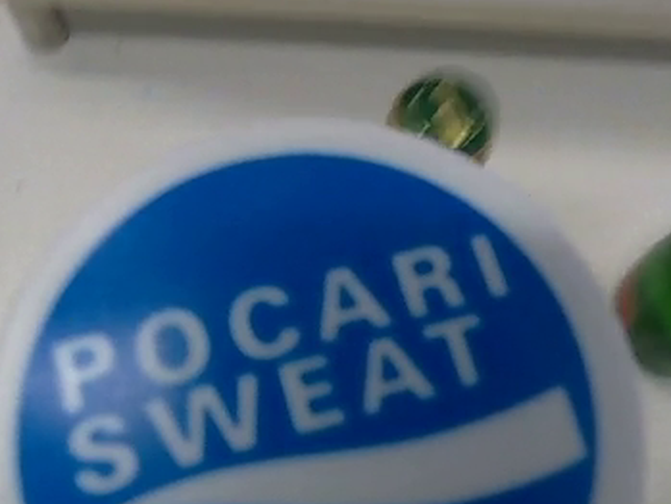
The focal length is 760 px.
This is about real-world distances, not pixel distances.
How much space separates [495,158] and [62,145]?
0.734ft

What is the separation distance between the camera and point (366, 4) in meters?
0.36

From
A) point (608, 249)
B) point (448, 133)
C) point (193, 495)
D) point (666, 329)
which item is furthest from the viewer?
point (608, 249)

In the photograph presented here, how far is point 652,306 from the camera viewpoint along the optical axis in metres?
0.33

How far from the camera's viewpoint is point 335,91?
0.41 meters

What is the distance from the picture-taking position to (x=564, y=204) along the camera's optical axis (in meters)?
0.40

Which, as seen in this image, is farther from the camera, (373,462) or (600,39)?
(600,39)

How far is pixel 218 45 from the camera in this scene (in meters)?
0.41

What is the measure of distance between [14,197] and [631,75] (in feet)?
1.10

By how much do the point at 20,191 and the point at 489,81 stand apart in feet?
0.83

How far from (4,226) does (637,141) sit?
333 millimetres

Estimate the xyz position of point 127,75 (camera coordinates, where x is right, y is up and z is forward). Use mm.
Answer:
(-109, 91, 405)

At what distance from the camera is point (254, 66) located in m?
0.41

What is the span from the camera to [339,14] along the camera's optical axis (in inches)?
14.36

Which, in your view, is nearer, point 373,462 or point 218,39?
point 373,462

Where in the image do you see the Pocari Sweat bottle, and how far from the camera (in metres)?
(310, 443), 0.063 metres

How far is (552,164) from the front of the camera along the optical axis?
1.330 ft

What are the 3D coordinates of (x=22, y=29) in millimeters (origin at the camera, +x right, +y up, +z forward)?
(-159, 112, 392)
